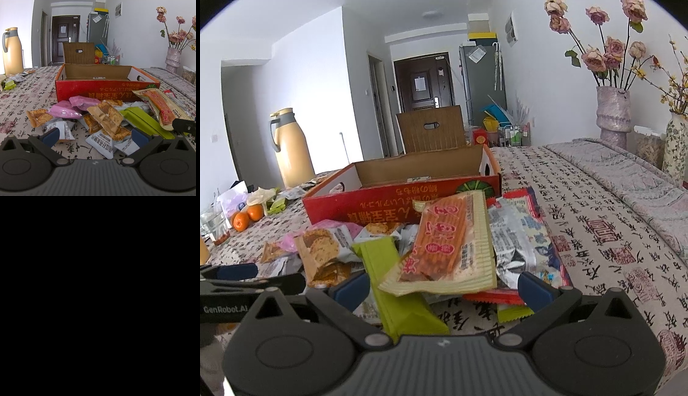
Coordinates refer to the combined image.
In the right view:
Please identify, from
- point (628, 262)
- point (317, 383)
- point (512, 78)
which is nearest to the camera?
point (317, 383)

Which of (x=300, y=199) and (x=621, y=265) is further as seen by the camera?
(x=300, y=199)

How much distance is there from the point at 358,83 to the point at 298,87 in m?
0.908

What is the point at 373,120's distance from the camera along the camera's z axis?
318.7 cm

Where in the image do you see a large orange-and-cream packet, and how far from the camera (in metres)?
(447, 243), 0.207 metres

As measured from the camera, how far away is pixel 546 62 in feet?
3.846

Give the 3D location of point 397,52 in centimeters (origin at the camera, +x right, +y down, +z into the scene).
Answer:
(-100.0, -355.4, 376.6)

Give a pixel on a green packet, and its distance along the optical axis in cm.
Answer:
(403, 315), 16.6 cm

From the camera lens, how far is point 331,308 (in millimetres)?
67

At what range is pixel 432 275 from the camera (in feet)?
0.598

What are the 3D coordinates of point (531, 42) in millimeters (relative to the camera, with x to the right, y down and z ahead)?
(703, -1454, 1332)

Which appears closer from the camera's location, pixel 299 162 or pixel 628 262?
pixel 628 262

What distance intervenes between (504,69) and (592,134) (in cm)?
223.0

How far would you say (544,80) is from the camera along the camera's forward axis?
1.310 m

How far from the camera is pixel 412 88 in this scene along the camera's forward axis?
421.8cm

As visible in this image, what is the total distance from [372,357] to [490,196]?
282 millimetres

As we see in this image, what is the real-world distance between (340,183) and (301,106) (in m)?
3.058

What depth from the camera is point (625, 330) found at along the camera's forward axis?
4.7 cm

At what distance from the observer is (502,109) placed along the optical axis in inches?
89.13

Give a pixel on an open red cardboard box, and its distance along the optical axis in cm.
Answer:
[396,200], 32.1 cm
